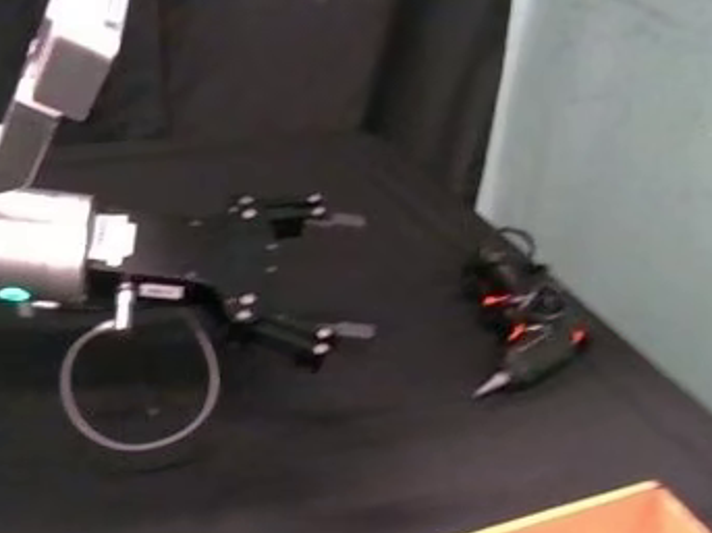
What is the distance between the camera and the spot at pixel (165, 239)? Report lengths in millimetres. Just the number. 419
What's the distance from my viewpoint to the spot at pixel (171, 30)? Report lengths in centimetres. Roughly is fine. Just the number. 89
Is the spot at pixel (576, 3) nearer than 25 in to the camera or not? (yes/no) no
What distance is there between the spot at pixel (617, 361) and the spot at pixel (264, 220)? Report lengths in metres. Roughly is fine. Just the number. 0.30
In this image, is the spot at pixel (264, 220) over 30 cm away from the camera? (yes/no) yes
